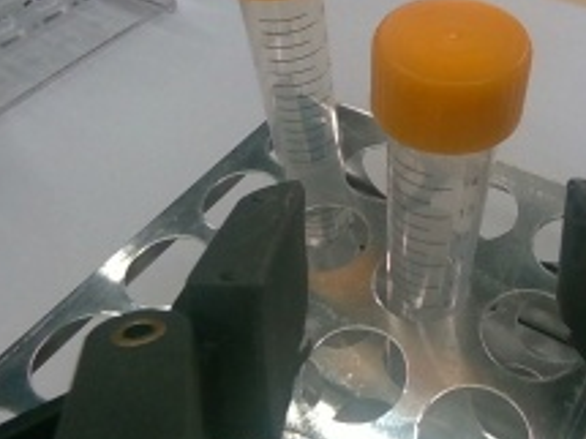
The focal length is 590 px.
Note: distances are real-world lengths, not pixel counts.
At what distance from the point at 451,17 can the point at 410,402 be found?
2.47 inches

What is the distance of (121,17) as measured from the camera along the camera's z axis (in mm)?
351

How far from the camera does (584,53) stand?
0.274 meters

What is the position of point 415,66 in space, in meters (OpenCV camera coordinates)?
(0.015, -0.019, 0.073)

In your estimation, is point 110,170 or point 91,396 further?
point 110,170

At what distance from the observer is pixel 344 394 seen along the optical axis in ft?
0.339

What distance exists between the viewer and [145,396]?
0.209 ft

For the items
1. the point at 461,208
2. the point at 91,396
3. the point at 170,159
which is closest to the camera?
the point at 91,396

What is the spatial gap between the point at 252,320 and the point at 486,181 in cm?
4.1

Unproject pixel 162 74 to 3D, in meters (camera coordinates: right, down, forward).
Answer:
(-0.064, -0.072, 0.314)

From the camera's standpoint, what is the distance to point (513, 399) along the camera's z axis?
0.096 metres

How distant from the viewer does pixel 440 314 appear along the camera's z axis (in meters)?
0.109

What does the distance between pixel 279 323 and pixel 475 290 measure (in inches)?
1.95

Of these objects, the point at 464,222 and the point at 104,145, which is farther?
the point at 104,145

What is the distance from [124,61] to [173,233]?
0.216m

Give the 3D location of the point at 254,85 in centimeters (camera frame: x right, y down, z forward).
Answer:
(-1.7, -6.5, 29.7)

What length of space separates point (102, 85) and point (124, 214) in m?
0.093

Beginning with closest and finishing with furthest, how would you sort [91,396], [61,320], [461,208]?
1. [91,396]
2. [461,208]
3. [61,320]

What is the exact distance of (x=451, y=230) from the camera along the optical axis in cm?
9.3

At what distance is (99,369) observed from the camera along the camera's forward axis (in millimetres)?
69

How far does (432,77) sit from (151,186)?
20.3 cm

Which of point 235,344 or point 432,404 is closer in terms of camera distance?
point 235,344

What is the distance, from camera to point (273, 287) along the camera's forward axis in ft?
0.259
